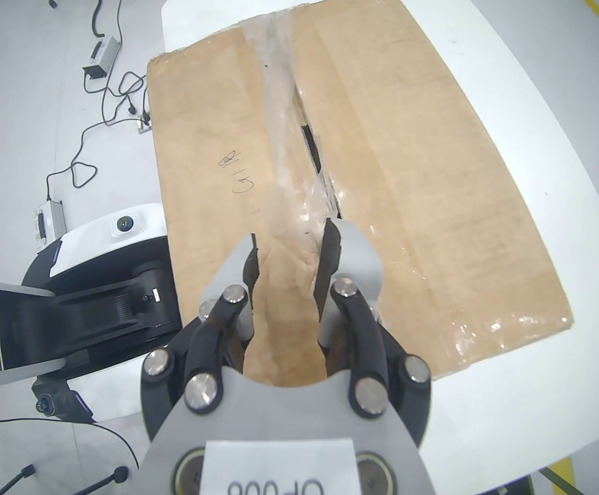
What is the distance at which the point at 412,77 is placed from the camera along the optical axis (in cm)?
16.3

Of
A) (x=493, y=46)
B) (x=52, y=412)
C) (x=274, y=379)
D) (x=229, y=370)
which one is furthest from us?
(x=52, y=412)

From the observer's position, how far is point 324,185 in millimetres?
156

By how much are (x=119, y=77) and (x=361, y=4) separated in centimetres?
167.7

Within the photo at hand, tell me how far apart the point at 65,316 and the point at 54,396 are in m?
0.226

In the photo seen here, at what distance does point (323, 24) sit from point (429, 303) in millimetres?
241

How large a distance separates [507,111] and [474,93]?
2.29 inches

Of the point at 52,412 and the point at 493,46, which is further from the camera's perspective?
the point at 52,412

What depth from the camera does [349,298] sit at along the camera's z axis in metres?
0.080

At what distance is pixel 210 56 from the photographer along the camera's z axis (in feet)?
0.620

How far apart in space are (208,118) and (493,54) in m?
0.492

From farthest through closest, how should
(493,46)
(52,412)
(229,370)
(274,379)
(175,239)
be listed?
1. (52,412)
2. (493,46)
3. (175,239)
4. (274,379)
5. (229,370)

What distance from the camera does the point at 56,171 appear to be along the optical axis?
115.4 centimetres

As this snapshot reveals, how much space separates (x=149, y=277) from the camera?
28.06 inches

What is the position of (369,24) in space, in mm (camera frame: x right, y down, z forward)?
(69, -187, 177)

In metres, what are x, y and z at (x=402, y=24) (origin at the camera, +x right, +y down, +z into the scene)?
(0.096, -0.185, 0.173)

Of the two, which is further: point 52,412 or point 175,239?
point 52,412

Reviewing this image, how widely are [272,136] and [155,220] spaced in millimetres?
629

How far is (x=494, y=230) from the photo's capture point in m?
0.135

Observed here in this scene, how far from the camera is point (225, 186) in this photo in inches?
6.43

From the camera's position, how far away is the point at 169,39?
16.71 inches

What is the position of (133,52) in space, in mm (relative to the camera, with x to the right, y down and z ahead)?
(-944, -1152, 1259)

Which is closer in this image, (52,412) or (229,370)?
(229,370)
